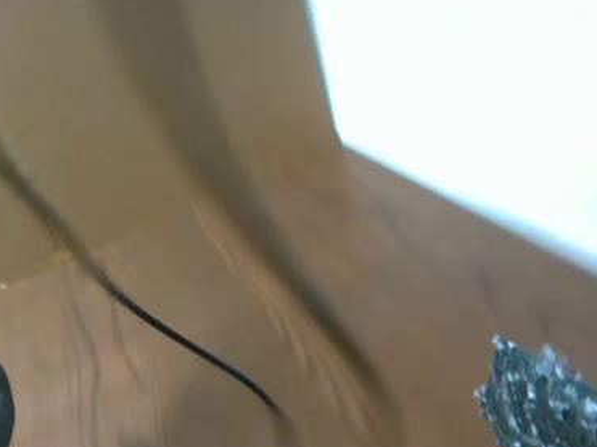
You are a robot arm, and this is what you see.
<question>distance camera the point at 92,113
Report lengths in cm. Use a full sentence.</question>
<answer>The estimated depth of the point at 92,113 from the camera is 87.9 centimeters.</answer>
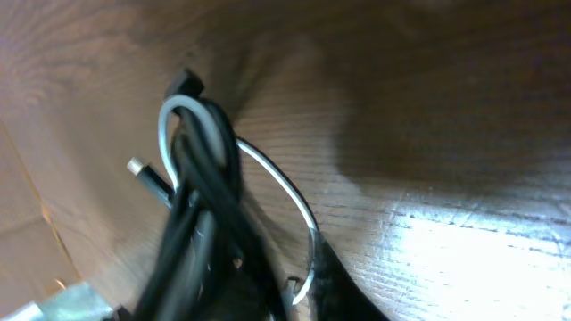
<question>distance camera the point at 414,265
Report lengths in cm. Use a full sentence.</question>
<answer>The estimated depth of the point at 414,265 from the camera is 10.6 centimeters.</answer>
